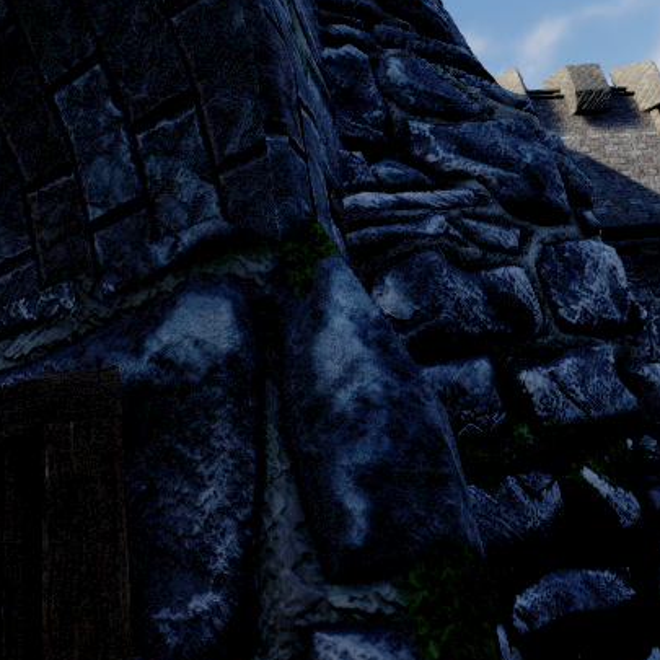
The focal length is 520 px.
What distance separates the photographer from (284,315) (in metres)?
0.97

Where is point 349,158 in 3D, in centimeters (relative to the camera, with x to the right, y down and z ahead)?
(7, -67, 216)

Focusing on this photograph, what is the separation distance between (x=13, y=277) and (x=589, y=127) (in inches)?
870

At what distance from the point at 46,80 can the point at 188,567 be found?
3.68ft

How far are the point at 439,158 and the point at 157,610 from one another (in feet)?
6.63

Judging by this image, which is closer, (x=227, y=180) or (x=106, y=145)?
(x=227, y=180)

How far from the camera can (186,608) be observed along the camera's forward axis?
846mm

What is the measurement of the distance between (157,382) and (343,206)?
1.09 m

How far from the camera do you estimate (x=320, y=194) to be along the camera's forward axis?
1256 mm

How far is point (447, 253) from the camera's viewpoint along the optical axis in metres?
1.77

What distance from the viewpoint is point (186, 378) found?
39.0 inches

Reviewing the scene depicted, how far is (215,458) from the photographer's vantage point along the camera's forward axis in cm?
92

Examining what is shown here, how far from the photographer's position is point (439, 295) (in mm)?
1729

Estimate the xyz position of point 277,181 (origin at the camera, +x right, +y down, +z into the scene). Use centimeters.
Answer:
(-11, -29, 106)

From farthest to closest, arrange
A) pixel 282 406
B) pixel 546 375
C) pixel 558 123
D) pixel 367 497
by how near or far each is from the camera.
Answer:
pixel 558 123, pixel 546 375, pixel 282 406, pixel 367 497

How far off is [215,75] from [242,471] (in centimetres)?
82

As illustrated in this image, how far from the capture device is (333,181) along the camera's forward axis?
6.01 feet

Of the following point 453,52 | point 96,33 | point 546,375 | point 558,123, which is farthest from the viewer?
point 558,123

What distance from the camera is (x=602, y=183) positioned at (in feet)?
42.6

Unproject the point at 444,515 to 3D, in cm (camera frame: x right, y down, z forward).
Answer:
(18, 30, 84)

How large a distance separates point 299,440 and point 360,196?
1.24 meters

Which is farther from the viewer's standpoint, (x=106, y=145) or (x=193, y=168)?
(x=106, y=145)

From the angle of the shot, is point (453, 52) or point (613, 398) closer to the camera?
point (613, 398)
